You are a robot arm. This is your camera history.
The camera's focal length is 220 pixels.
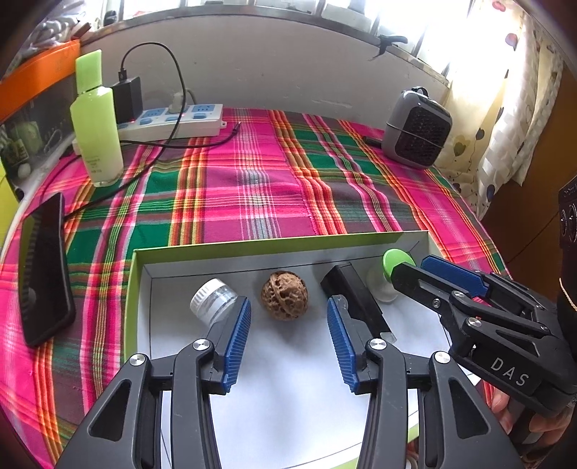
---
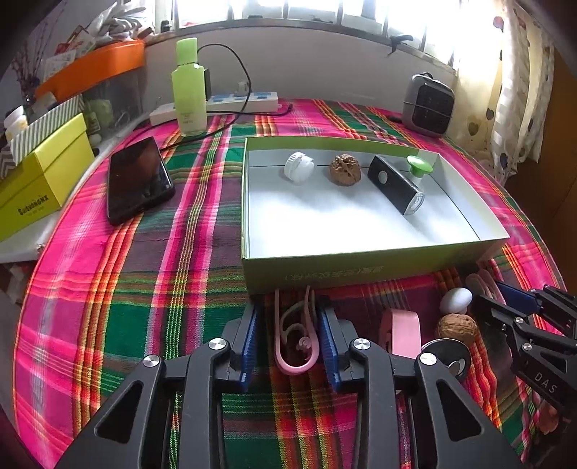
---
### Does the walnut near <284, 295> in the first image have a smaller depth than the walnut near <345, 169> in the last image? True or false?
true

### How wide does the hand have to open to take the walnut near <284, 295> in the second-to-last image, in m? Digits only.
0.029

